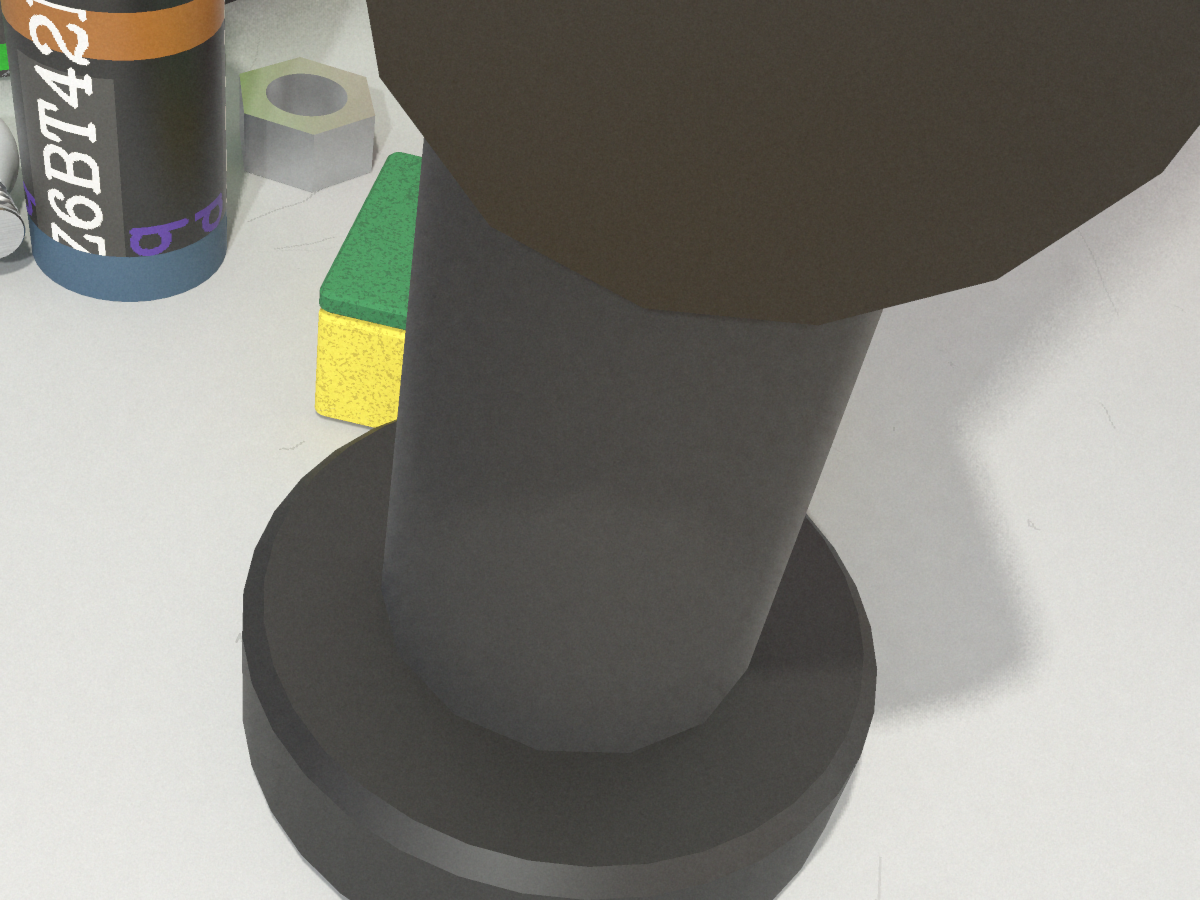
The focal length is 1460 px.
What is the depth value of the point at x=159, y=95? No need to be exact.
Answer: 353 mm.
In the actual world, the nut located at x=306, y=139 is how far from the point at x=159, y=95? No need to be exact.
Answer: 79 mm.
Estimate the real-world distance between the point at x=254, y=164 and the point at x=20, y=265. No need to be exact.
Answer: 78 mm.
